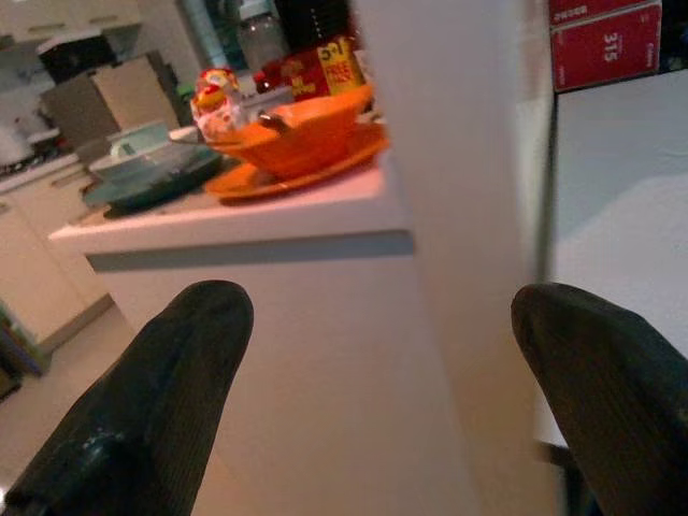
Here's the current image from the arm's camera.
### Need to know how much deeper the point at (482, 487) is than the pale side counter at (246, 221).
3.1 in

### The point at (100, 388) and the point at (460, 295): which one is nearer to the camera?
The point at (100, 388)

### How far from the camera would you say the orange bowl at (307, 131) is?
16.4 in

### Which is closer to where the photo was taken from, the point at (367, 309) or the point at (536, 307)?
The point at (536, 307)

